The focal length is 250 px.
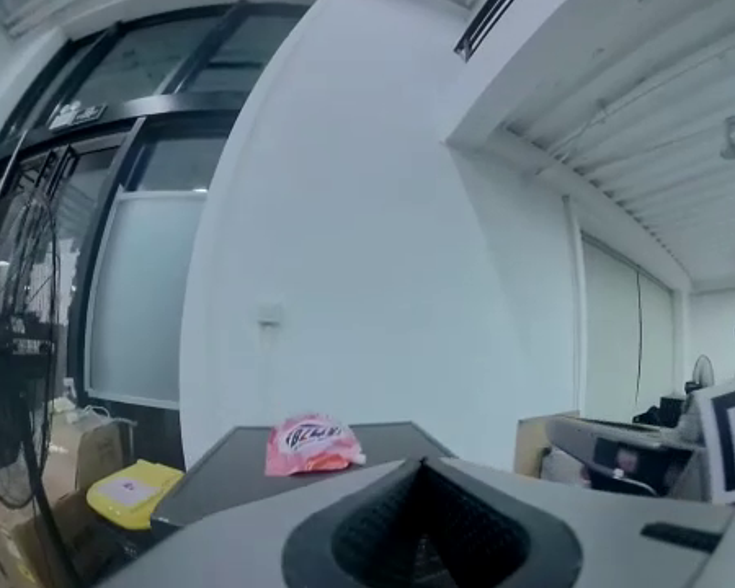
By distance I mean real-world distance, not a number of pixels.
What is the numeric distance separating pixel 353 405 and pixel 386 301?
1.596 ft

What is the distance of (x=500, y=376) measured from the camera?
1147mm

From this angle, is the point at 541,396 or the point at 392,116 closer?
the point at 541,396

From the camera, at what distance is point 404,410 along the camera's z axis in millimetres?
1029

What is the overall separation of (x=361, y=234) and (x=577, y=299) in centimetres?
153.0

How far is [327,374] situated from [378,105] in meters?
1.515

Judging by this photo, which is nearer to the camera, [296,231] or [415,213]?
[296,231]

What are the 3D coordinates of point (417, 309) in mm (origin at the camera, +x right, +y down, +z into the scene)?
(231, 71, 1133)

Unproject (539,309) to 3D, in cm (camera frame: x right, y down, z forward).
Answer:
(105.3, 6.9, 128.7)

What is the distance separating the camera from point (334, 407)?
987mm

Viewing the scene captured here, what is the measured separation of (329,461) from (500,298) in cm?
118.8

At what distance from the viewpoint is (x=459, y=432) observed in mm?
1047

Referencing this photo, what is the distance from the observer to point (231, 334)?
3.226 ft

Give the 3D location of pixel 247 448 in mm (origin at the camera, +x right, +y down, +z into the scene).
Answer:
(-317, 371, 532)

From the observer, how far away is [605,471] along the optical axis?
0.087 m

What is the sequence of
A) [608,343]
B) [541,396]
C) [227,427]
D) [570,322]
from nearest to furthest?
[227,427], [541,396], [570,322], [608,343]

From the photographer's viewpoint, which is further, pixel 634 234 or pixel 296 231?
pixel 634 234

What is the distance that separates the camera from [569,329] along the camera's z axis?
4.324ft

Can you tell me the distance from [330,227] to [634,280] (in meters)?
3.318

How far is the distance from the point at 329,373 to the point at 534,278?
4.317ft

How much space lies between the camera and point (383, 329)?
108.7 centimetres

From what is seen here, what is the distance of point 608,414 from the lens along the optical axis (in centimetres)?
149.3

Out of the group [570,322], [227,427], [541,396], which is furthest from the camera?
[570,322]
